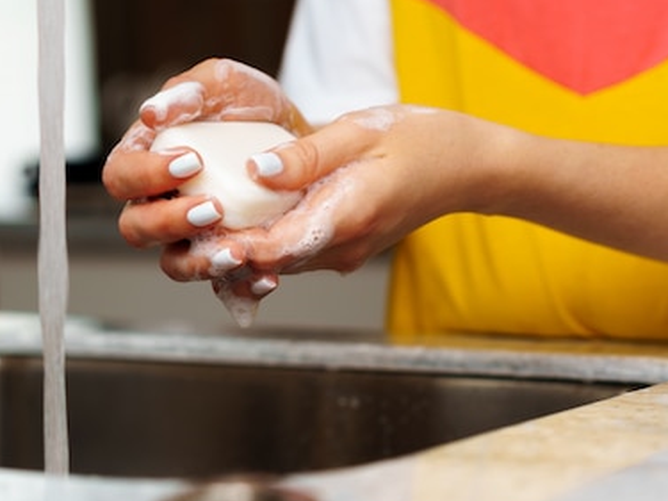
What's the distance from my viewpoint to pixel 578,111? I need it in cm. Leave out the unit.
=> 139.9
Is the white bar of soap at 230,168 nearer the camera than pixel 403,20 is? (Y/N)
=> Y
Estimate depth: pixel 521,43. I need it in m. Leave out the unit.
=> 1.431
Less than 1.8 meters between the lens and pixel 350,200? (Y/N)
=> Y
